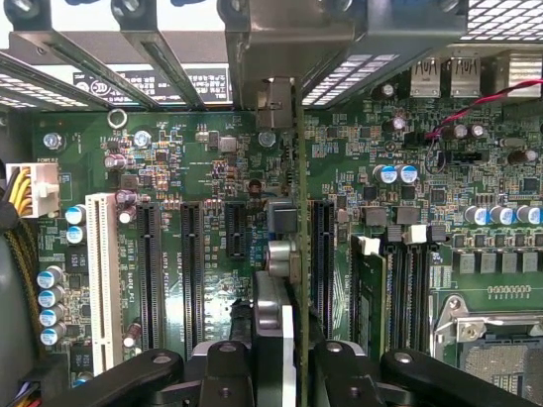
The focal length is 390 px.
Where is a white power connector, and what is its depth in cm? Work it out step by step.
Location: (44, 172)
Edge pixels: (32, 163), (34, 217)
Size in pixels = sqrt((34 - 32)**2 + (217 - 163)**2) = 54 px
True size ~ 2.2 cm
Distance from the camera = focal length * true size / size in pixels = 390 * 2.2 / 54 = 15.9 cm
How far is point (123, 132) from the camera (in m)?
0.182
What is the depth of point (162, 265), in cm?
18.7
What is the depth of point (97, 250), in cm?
17.4
